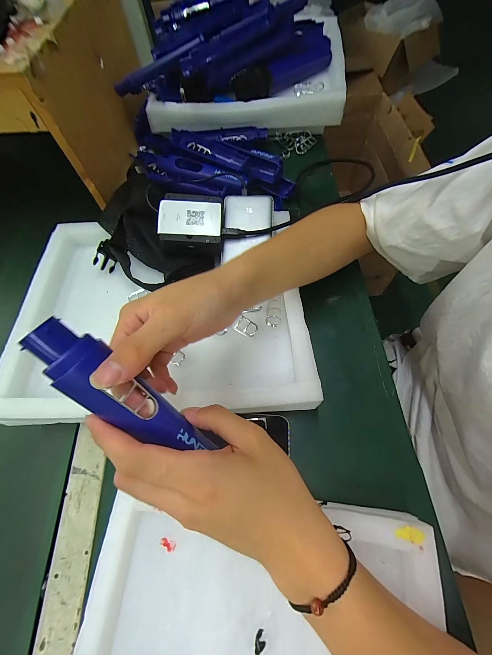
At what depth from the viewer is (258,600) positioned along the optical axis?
0.782 feet

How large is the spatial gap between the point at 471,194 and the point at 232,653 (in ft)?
1.477

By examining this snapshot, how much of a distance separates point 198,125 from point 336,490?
0.644 metres

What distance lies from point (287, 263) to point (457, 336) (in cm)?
23.2

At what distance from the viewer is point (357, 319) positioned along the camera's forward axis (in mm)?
372

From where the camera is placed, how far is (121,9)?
545 mm

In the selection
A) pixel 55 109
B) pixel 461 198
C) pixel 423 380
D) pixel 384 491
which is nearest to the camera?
pixel 461 198

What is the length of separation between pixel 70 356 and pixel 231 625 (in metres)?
0.265

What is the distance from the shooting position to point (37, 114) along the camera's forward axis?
13.41 inches

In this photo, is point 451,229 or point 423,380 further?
point 423,380

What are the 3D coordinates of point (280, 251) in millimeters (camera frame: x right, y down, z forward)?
(36, -77, 276)

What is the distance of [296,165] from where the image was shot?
20.89 inches

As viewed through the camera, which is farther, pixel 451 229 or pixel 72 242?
pixel 72 242

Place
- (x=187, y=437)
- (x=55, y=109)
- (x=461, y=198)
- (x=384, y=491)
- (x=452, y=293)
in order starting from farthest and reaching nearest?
(x=55, y=109)
(x=452, y=293)
(x=384, y=491)
(x=461, y=198)
(x=187, y=437)

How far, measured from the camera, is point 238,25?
1.543 feet

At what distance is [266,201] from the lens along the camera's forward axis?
38.0 cm

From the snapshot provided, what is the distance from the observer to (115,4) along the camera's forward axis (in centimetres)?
52.9

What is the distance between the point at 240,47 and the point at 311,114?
0.158 meters

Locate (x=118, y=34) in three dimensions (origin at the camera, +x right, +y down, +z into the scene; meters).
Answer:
(-0.258, -0.596, 0.548)

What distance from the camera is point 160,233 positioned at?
34.5cm

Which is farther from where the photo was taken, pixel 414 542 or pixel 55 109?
pixel 55 109

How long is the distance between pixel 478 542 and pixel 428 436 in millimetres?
131

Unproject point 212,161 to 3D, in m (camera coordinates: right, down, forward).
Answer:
(-0.059, -0.296, 0.480)
